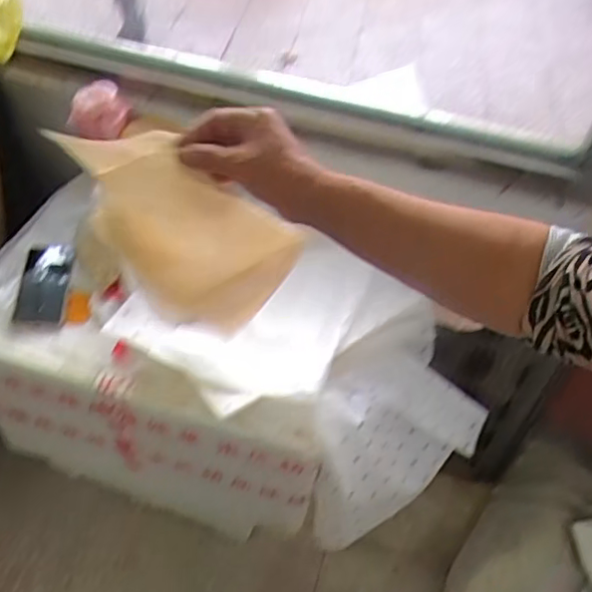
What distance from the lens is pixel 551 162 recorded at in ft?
3.230

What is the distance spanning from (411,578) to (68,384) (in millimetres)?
847

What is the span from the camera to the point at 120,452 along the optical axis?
998 mm

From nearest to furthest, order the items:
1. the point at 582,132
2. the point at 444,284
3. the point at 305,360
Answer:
the point at 444,284, the point at 305,360, the point at 582,132

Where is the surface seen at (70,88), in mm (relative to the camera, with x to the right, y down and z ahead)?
(-428, -394, 1149)

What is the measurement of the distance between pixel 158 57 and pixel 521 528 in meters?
1.167

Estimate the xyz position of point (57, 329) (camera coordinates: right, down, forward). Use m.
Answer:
(-0.360, 0.050, 0.912)

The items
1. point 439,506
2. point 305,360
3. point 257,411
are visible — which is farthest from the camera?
point 439,506

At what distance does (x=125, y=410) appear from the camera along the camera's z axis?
0.882m

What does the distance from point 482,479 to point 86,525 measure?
2.936 ft

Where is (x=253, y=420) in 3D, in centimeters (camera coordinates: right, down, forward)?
(-5.7, 16.8, 81.7)

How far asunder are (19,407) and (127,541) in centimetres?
48.4

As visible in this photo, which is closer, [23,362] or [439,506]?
[23,362]

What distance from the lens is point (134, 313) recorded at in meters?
0.864

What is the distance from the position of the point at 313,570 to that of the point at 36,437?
0.620 m

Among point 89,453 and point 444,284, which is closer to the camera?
point 444,284

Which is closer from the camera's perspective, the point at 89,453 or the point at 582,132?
the point at 89,453

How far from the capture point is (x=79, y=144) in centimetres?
59.7

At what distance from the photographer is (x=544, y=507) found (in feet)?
4.271

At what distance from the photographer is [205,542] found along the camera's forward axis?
1323 millimetres

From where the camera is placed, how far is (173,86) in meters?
1.098

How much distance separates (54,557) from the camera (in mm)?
1266

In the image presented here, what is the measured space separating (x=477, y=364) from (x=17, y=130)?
0.954 metres
